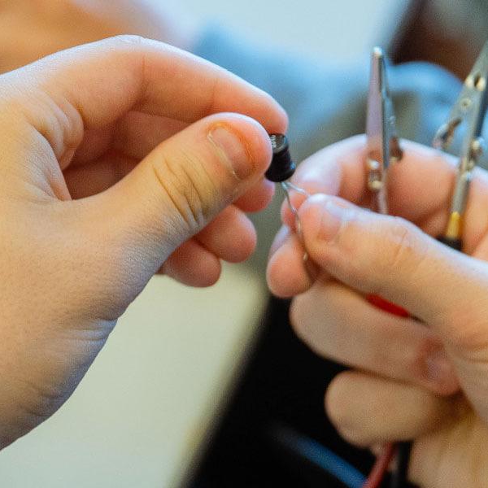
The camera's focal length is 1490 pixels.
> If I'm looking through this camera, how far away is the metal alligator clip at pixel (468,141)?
0.312 meters
